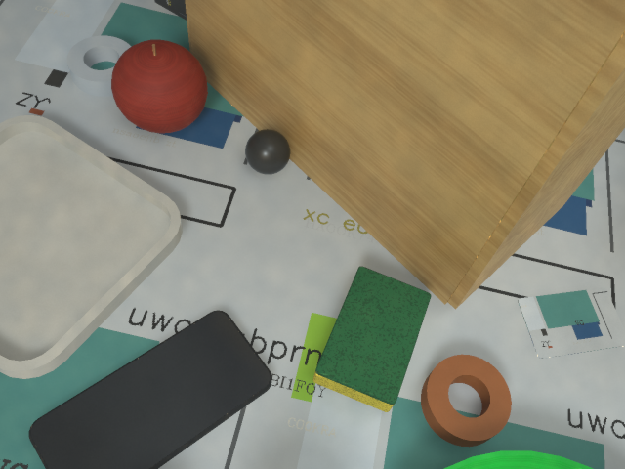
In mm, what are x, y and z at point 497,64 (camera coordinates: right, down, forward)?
(100, -91, 324)

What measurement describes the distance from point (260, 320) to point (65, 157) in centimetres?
22.6

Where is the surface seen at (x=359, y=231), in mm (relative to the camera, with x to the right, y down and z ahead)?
(42, -3, 534)

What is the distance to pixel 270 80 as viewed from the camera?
20.22 inches

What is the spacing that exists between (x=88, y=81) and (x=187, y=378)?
296 mm

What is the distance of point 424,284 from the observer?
20.14 inches

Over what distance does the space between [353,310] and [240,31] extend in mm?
245

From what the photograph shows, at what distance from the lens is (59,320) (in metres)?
0.466

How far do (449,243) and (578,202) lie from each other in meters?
0.201

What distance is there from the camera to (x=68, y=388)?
0.444 m

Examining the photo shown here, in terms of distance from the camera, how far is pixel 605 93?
288 millimetres

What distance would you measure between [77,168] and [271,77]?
185 millimetres

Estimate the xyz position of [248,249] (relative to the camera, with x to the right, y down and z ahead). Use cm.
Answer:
(-5.3, 1.3, 51.5)

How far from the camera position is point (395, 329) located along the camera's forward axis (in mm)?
460

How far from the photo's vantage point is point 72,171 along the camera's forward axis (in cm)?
53.5

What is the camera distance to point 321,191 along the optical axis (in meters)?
0.553

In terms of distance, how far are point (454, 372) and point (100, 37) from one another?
450 mm

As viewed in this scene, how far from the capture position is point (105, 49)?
596 mm
